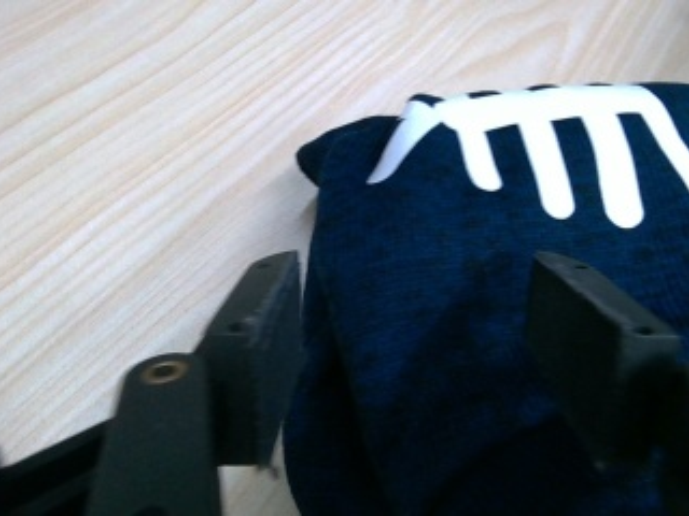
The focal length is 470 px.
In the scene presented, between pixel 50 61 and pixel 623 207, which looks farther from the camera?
pixel 50 61

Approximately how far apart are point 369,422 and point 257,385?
0.143 feet

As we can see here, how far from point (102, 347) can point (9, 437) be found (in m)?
0.03

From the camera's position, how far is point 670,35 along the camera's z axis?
22.5 centimetres

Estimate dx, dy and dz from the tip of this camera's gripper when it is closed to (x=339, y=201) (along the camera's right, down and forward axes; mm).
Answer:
(-18, -24, 23)

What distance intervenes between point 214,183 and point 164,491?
14.3 centimetres

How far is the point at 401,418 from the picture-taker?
4.05 inches

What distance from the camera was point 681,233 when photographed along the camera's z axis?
5.02 inches

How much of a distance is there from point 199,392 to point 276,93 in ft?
0.52

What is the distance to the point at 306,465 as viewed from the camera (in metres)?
0.12

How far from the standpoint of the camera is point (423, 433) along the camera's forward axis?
0.327 ft

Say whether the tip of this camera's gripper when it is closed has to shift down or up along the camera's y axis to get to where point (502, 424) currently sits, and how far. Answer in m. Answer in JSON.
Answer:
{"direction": "down", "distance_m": 0.027}

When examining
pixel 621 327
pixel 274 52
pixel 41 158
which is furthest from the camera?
pixel 274 52

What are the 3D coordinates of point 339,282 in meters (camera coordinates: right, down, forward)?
(-0.001, 0.006, 0.122)

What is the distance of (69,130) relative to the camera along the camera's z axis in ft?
0.61

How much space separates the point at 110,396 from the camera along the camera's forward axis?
14.8 cm

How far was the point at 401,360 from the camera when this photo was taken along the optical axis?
0.357ft

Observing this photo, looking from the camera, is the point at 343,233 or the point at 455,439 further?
the point at 343,233

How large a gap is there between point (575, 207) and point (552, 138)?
29 mm

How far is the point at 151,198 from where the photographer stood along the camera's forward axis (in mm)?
175

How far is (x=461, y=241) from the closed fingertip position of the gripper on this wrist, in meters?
0.02

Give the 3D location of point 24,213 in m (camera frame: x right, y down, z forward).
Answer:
(-0.112, -0.016, 0.171)

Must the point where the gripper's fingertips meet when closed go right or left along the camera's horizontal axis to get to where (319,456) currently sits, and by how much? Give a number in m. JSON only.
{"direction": "left", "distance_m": 0.023}

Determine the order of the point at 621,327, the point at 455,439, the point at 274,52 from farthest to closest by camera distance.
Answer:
1. the point at 274,52
2. the point at 455,439
3. the point at 621,327

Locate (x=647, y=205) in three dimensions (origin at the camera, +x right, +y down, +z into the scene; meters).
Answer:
(0.090, -0.016, 0.132)

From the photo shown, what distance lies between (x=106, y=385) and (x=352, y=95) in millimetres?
142

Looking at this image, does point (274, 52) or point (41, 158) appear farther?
point (274, 52)
